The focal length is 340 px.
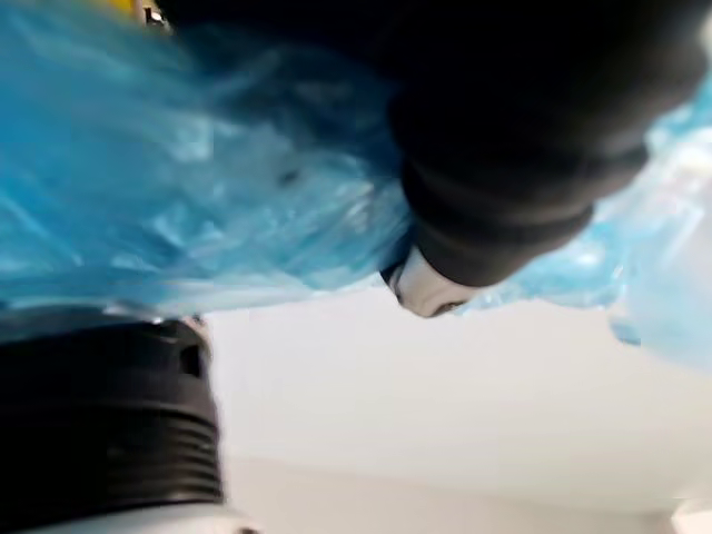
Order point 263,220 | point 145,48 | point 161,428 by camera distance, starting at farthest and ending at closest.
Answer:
point 161,428 > point 263,220 > point 145,48

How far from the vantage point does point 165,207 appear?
0.226 feet

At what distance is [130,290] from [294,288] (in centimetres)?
4.0

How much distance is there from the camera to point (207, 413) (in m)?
0.114

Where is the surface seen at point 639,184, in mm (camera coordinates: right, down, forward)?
(91, -31, 112)

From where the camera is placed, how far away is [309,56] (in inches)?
2.34

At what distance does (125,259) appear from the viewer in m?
0.074

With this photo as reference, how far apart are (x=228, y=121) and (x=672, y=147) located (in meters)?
0.111

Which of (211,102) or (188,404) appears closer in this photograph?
(211,102)

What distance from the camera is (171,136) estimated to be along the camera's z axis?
62mm

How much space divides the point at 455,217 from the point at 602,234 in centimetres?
7.2

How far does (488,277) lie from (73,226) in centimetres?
9.4

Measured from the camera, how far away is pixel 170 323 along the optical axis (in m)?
0.110

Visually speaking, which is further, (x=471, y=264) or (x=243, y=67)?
(x=471, y=264)

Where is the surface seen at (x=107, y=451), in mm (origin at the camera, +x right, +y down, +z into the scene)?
(-72, 49, 93)

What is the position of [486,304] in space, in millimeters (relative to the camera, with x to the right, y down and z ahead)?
(48, 11, 133)

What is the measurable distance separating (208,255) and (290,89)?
0.042m

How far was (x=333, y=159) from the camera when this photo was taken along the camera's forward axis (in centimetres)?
7.3

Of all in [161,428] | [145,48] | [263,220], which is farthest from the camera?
[161,428]

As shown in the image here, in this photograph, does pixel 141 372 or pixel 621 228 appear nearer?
pixel 141 372

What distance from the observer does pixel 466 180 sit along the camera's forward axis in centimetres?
6.1

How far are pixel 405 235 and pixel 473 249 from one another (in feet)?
0.074

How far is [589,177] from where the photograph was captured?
6.0 cm
